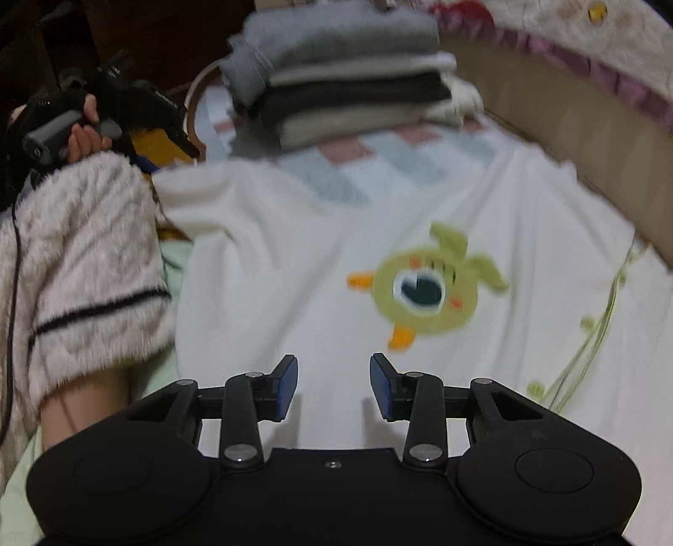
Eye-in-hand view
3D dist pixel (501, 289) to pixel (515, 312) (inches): 1.0
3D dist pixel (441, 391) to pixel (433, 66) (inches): 20.0
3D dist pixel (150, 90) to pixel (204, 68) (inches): 17.8
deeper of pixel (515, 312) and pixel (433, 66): pixel (433, 66)
